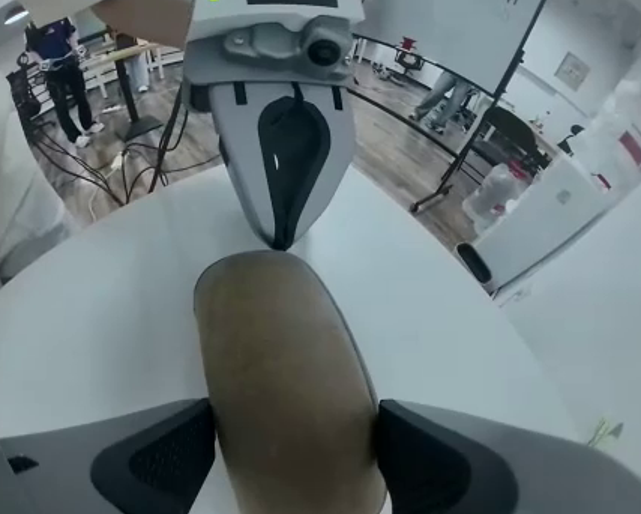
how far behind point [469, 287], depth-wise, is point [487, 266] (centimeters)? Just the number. 94.1
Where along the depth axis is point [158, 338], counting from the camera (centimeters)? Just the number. 12.3
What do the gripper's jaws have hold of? A smooth, rounded brown object
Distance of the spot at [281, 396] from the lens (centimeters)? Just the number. 6.6
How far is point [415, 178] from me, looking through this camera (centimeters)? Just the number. 178.1
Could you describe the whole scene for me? A gripper with grey and black fingers is at work over a white table, with a brown rounded object between its jaws. Behind the table is a room with a wood-look floor, loose black cables, a whiteboard on a wheeled stand and a dark chair. Parts of a few people can be seen in the background.
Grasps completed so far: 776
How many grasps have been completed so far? So far, 776 grasps have been completed.
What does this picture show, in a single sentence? It shows a close view from a gripper's camera of a brown rounded item held above a white table, with a busy room and a few people beyond.
